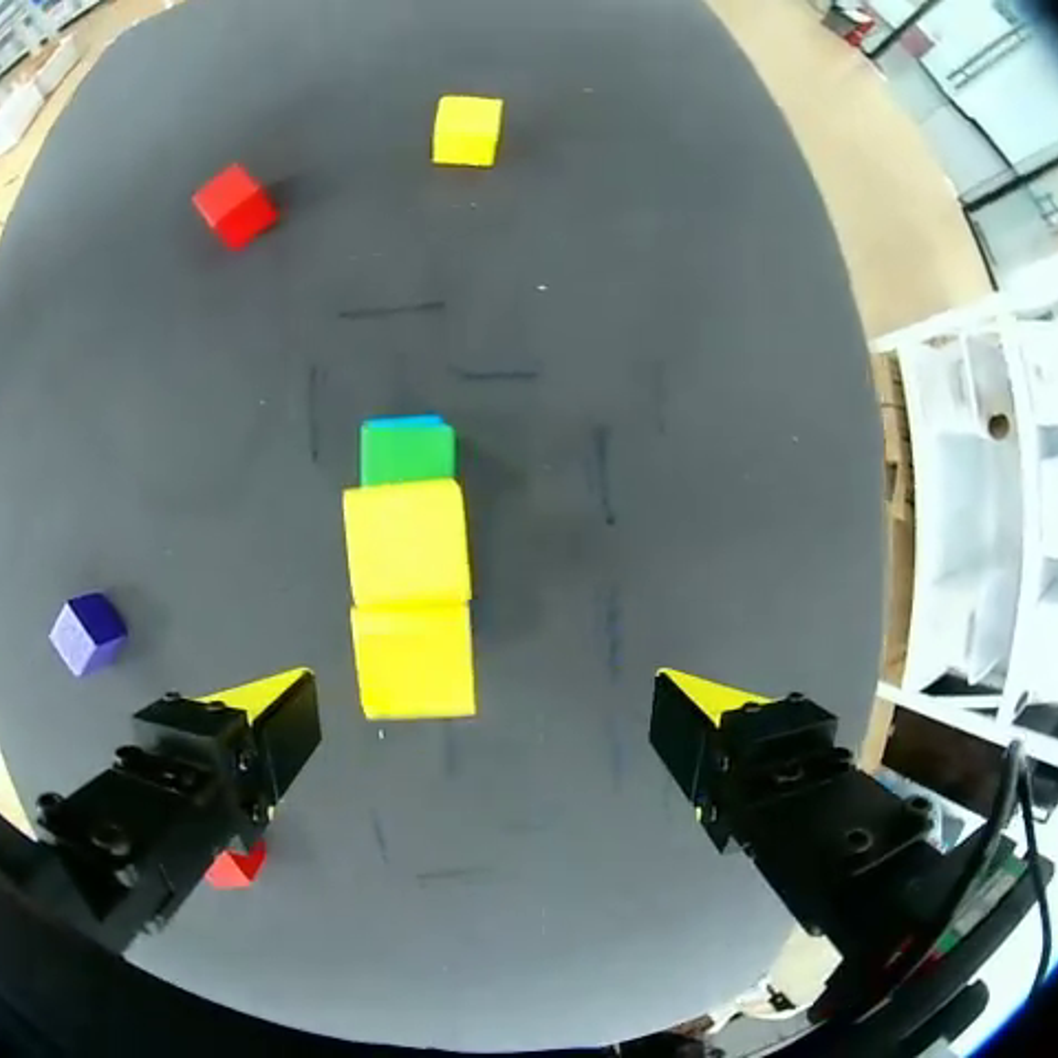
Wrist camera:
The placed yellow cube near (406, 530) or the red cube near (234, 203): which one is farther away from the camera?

red cube

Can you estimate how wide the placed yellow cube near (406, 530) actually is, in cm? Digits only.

2.9

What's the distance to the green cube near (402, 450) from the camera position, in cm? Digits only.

14.2

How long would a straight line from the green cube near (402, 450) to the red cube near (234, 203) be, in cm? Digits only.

16.7

